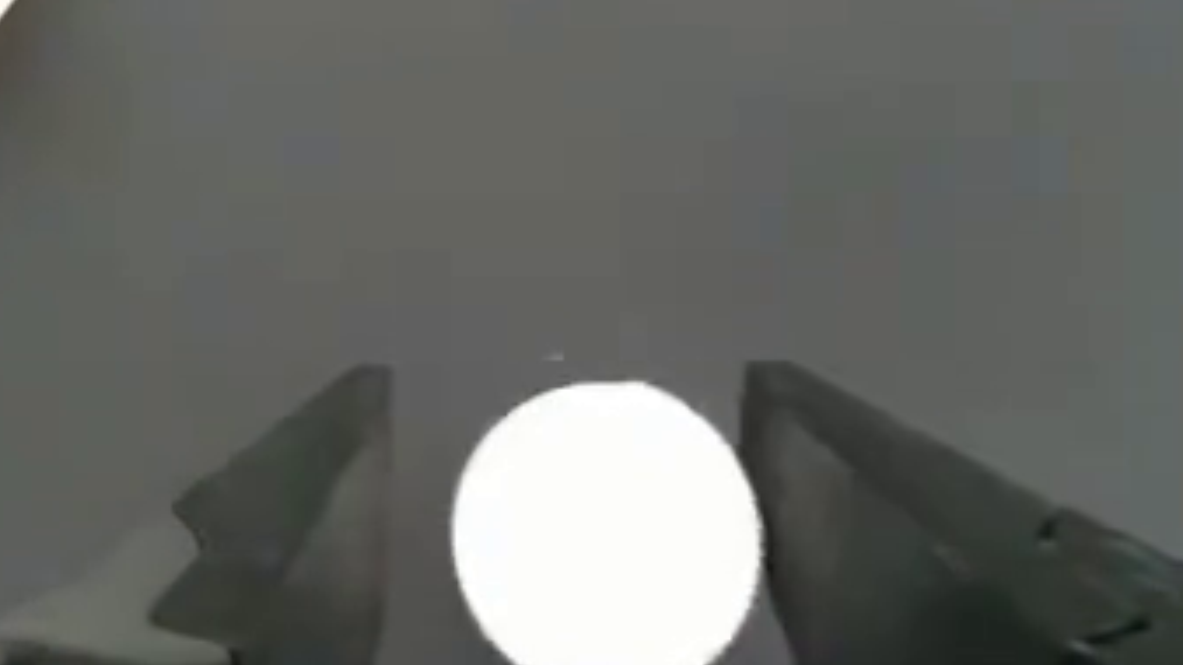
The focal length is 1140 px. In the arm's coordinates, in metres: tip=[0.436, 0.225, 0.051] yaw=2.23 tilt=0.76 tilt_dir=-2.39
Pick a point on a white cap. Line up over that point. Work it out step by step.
White cap: pixel (607, 540)
Where the gripper would land: (566, 408)
Offset right in the image ≈ 0.004 m
Offset up in the image ≈ -0.013 m
Image right, in the arm's axes = (cos(yaw), sin(yaw)) = (cos(2.23), sin(2.23)) = (-0.612, 0.790)
Image up, in the arm's axes = (-sin(yaw), cos(yaw)) = (-0.790, -0.612)
Move = offset right · image right + offset up · image up = 0.004 · (-0.612, 0.790) + (-0.013) · (-0.790, -0.612) = (0.008, 0.011) m
New position = tip + move = (0.436, 0.225) + (0.008, 0.011) = (0.444, 0.236) m
Distance to move = √(0.008² + 0.011²) = 0.014 m
Lined up before moving (within 0.02 m)? 0.014 < 0.02, so yes
